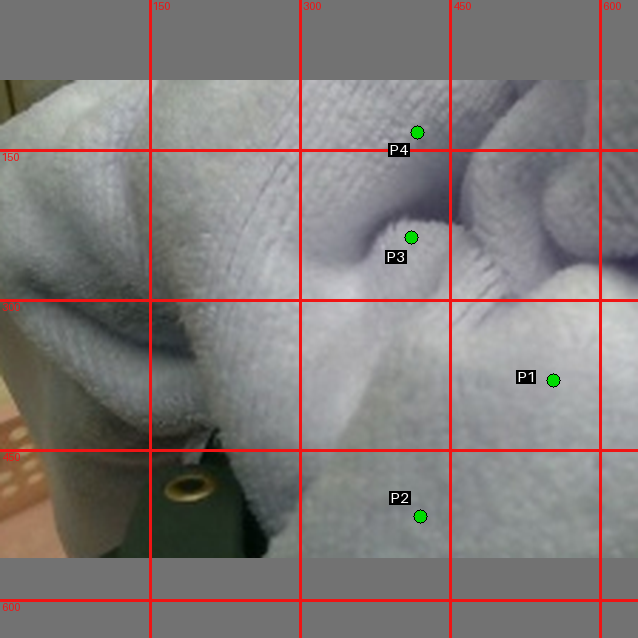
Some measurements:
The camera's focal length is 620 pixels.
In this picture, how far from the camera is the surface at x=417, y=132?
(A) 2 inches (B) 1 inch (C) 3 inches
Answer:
(C)
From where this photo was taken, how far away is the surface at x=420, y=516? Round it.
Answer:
2 inches
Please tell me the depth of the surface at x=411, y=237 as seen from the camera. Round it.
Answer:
3 inches
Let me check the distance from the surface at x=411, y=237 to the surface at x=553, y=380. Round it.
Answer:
1 inch
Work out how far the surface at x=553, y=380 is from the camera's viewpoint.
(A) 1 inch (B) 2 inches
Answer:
(B)
